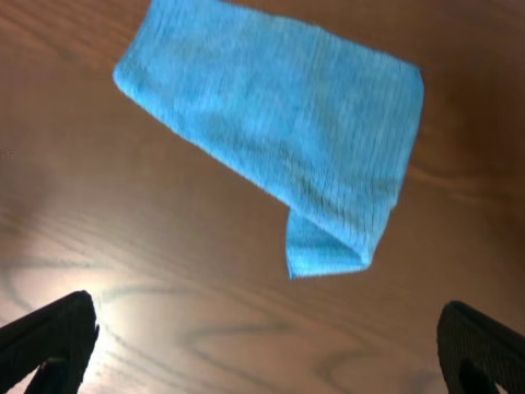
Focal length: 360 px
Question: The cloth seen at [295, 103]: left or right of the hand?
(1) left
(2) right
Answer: 2

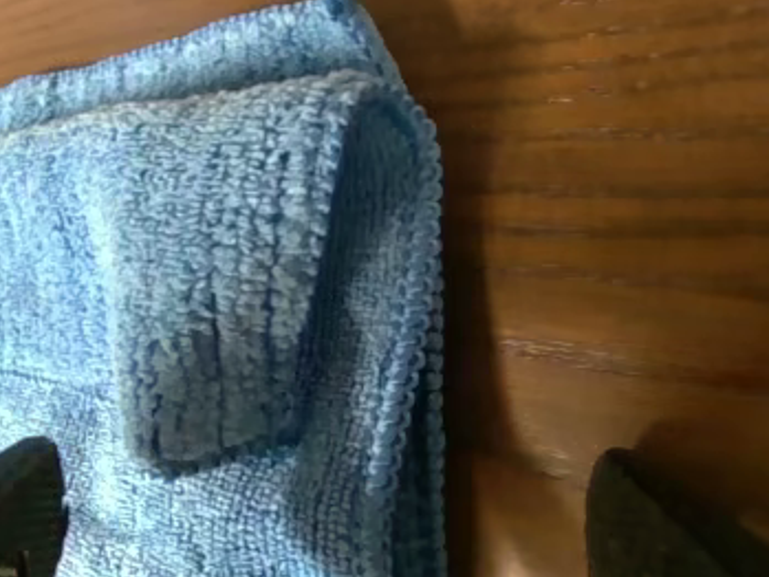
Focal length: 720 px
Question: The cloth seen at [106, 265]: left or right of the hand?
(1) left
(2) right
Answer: 1

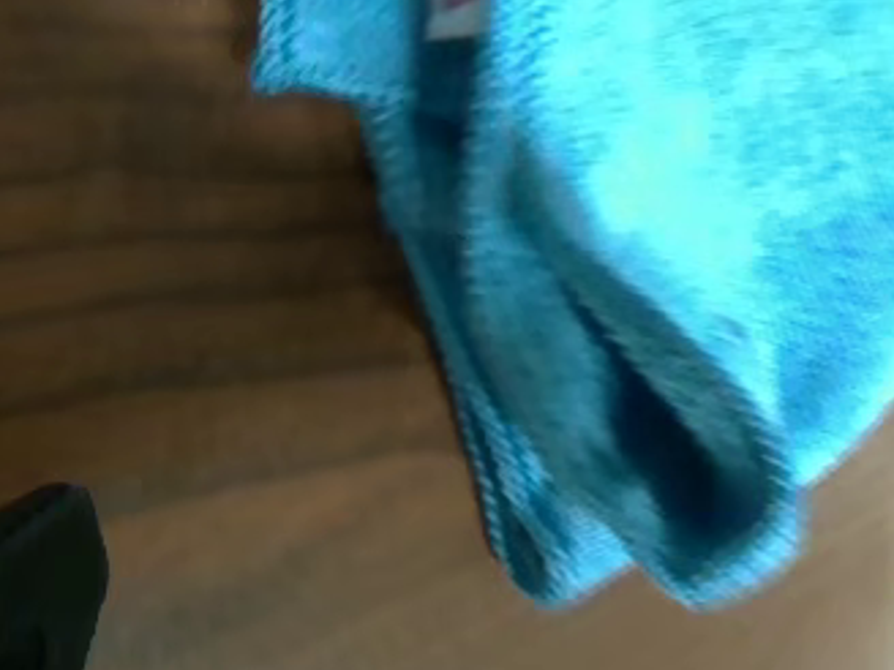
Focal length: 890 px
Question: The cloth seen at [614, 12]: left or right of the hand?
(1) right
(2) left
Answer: 1

